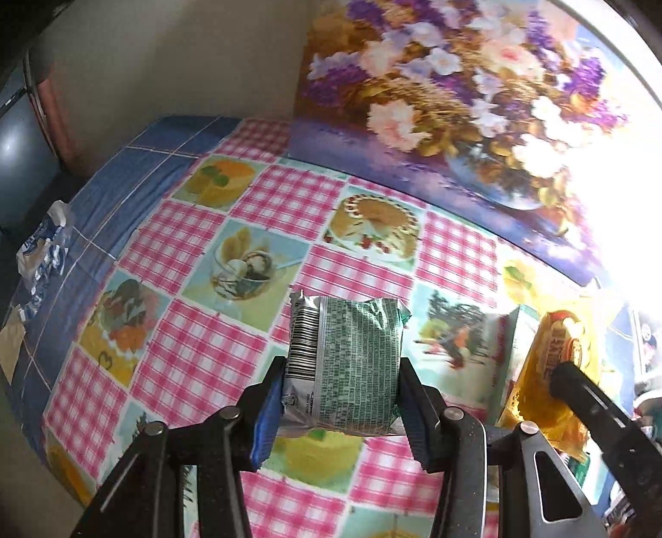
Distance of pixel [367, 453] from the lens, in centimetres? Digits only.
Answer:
19.5
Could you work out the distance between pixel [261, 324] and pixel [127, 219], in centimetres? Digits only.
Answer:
28.8
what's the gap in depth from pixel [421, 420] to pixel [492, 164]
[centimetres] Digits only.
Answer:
22.5
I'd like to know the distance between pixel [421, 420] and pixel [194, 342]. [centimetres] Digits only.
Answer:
23.8
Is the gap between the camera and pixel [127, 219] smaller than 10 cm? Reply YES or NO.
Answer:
NO
